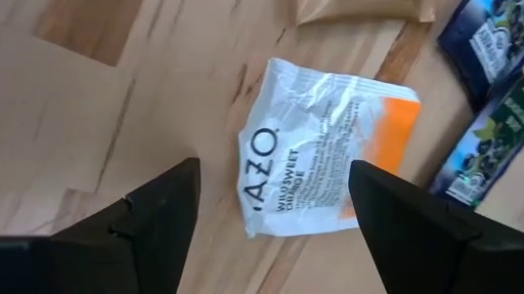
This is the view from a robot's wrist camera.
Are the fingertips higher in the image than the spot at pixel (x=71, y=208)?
Yes
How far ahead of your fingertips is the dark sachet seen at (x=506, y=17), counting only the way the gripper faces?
Approximately 41 mm
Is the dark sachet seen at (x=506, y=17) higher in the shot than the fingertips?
Yes
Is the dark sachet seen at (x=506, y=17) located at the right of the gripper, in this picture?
Yes
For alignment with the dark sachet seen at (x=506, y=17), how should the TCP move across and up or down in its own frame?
Right 95 mm / up 52 mm
